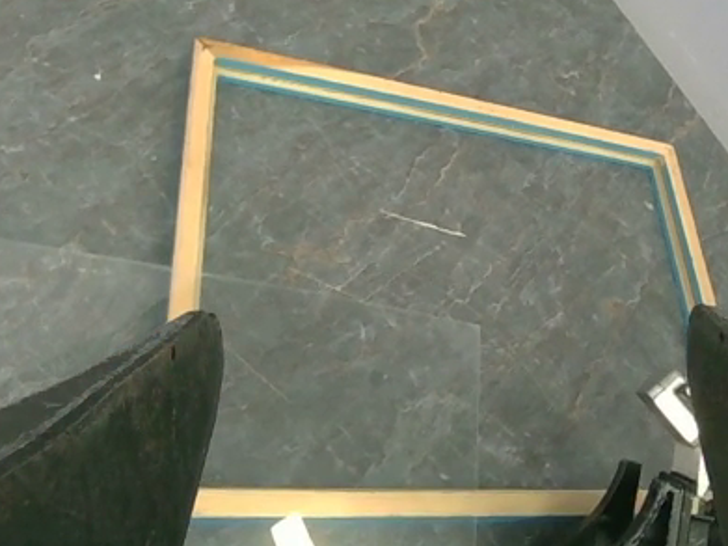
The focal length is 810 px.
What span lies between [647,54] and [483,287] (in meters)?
0.376

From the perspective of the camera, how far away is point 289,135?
60.5 centimetres

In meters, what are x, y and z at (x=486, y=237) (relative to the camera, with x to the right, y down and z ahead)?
(0.097, -0.028, 0.623)

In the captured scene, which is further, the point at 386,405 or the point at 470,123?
the point at 470,123

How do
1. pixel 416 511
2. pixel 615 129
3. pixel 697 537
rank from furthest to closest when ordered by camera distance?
pixel 615 129
pixel 416 511
pixel 697 537

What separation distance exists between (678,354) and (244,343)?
35.0cm

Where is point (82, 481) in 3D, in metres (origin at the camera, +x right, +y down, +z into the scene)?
(-0.032, 0.024, 0.100)

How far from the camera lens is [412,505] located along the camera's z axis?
1.606 ft

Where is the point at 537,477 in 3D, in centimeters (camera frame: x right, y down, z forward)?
(11.9, 13.9, 54.5)

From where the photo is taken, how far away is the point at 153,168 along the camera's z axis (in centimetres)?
55.6

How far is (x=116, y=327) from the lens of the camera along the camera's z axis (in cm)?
50.1

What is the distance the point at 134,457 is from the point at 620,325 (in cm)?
56.7

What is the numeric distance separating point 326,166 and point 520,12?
29.8cm

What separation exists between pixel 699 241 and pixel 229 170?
421 millimetres

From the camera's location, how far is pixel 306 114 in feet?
2.030

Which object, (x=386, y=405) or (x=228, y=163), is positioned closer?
(x=386, y=405)

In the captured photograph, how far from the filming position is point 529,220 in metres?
0.646

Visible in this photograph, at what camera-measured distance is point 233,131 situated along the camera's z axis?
59.0 centimetres

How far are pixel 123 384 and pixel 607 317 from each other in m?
0.564

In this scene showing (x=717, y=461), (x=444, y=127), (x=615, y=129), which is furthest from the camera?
(x=615, y=129)

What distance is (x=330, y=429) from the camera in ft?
1.687

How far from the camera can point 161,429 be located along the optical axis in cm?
12.4

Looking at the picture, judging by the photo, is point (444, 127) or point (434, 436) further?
point (444, 127)
